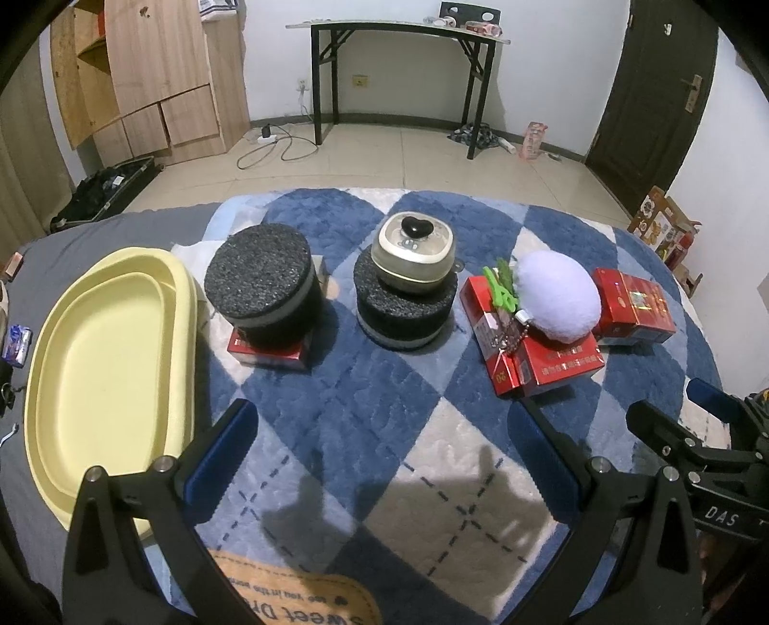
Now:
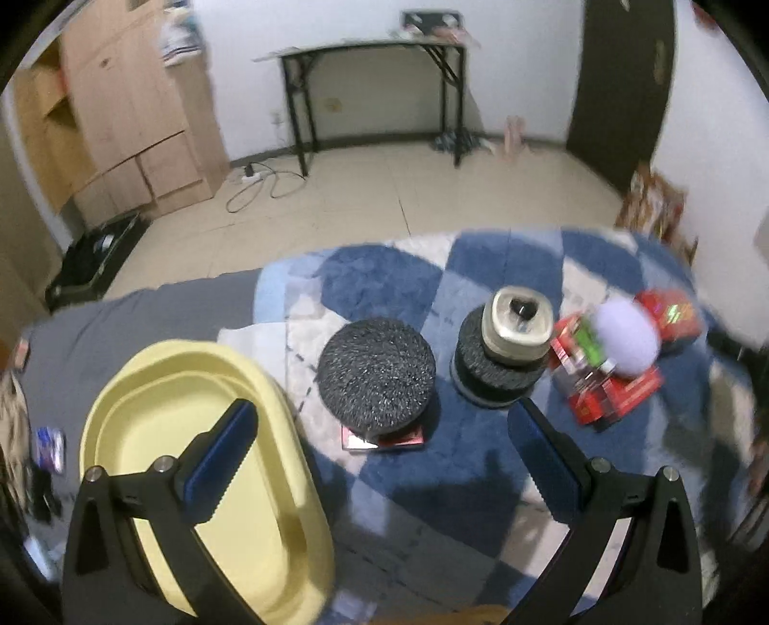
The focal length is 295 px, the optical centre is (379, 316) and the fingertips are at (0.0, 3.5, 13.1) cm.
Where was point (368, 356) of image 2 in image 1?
[251, 251]
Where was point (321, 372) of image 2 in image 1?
[212, 262]
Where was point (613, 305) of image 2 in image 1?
[545, 255]
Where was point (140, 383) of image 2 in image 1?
[96, 283]
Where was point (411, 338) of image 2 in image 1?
[294, 241]
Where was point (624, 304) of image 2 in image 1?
[561, 258]
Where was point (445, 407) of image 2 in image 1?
[341, 337]
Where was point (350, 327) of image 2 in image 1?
[247, 229]
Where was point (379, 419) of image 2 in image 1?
[241, 306]
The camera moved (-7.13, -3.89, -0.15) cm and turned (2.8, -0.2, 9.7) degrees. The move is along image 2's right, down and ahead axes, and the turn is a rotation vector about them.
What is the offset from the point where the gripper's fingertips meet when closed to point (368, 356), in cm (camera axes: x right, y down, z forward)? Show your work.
In image 1: (251, 251)
Lens distortion: too large to triangulate
Depth by eye ≈ 16.0 cm
Right of the camera = (x - centre x) × depth / focal length = (368 - 379) × 16.0 / 295 = -0.6 cm
Down from the camera = (y - centre y) × depth / focal length = (356 - 316) × 16.0 / 295 = 2.2 cm
From the fingertips = (right, down, depth) - fingertips = (-0.6, 2.2, 16.0) - (0.0, 3.5, 13.1) = (-0.6, -1.3, 2.9) cm
Would the fingertips close on that exact spot? no
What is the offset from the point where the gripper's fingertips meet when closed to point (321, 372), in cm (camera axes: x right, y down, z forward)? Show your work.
In image 1: (212, 262)
Lens distortion: too large to triangulate
Depth by eye ≈ 15.9 cm
Right of the camera = (x - centre x) × depth / focal length = (321 - 379) × 15.9 / 295 = -3.1 cm
Down from the camera = (y - centre y) × depth / focal length = (372 - 316) × 15.9 / 295 = 3.0 cm
From the fingertips = (right, down, depth) - fingertips = (-3.1, 3.0, 15.9) - (0.0, 3.5, 13.1) = (-3.1, -0.5, 2.8) cm
Would the fingertips close on that exact spot? no
